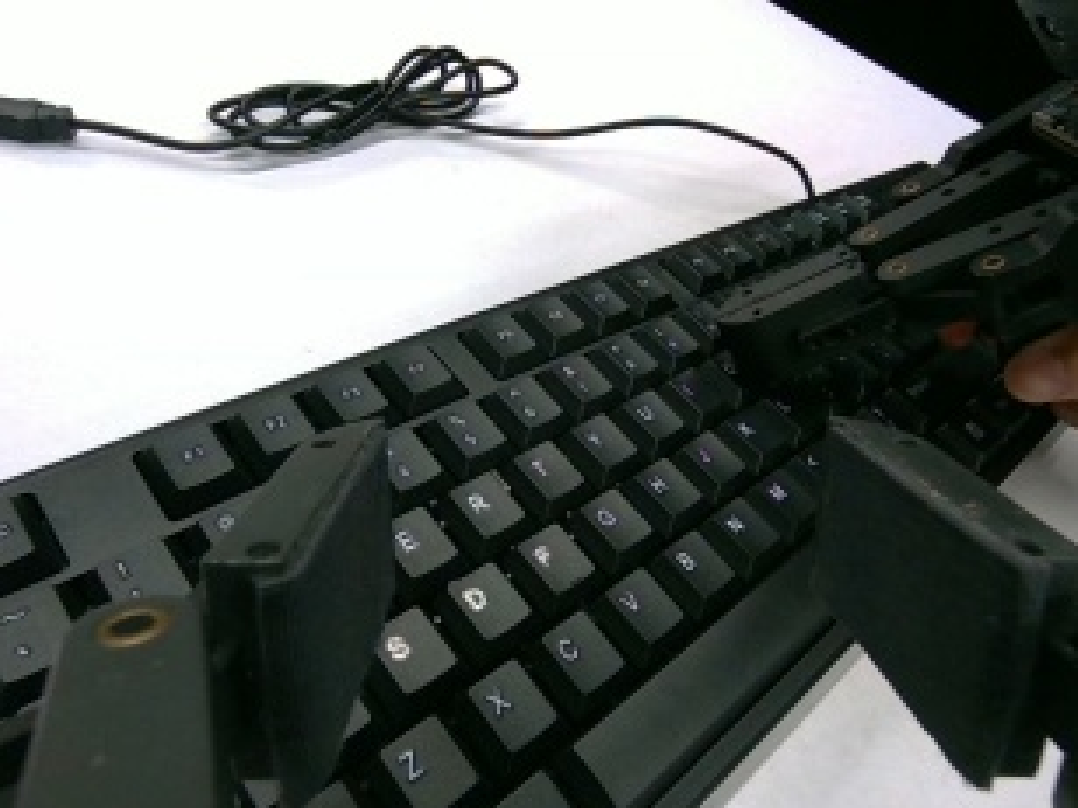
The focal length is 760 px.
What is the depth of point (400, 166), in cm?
29.4
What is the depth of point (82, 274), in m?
0.214
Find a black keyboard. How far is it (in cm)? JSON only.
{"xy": [610, 638], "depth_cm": 16.2}
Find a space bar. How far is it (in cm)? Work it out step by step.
Location: (631, 757)
Edges: (676, 661), (732, 723)
Apparent size = √((732 - 676)² + (723 - 661)²) = 84 px
True size ≈ 1.6 cm
Distance = focal length × true size / apparent size = 760 × 1.6 / 84 = 14.5 cm
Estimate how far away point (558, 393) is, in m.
0.202
